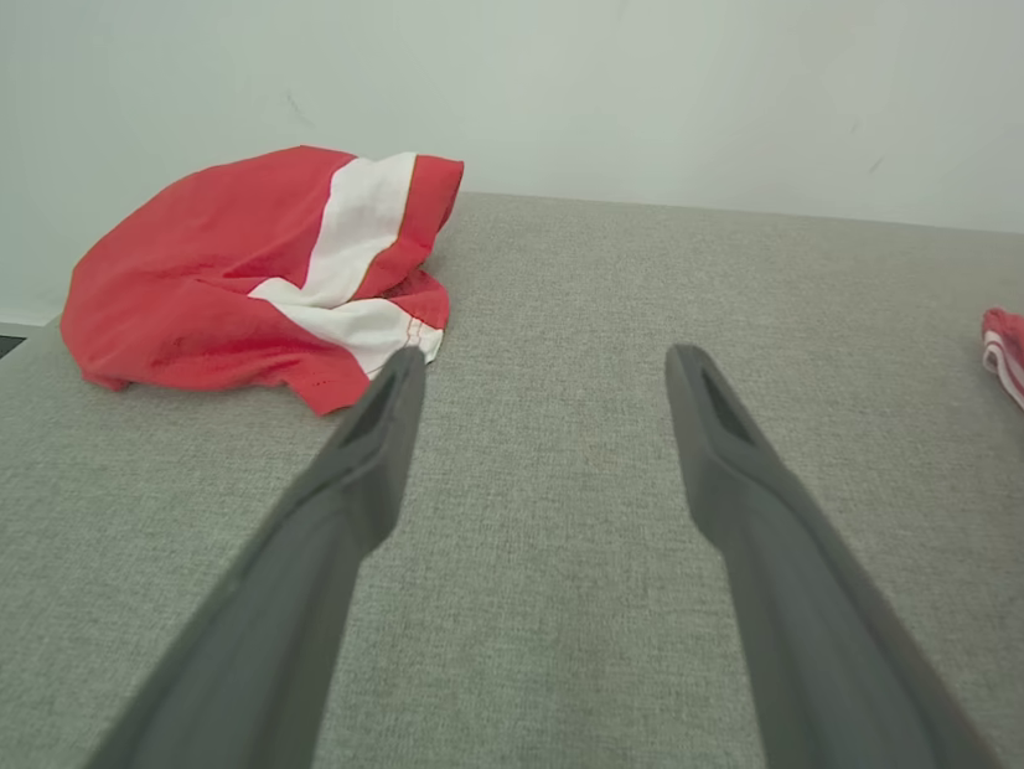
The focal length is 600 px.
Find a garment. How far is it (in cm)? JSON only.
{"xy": [254, 283], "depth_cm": 26.2}
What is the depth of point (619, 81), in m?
0.563
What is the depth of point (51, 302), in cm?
73.9
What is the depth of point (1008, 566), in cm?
20.0
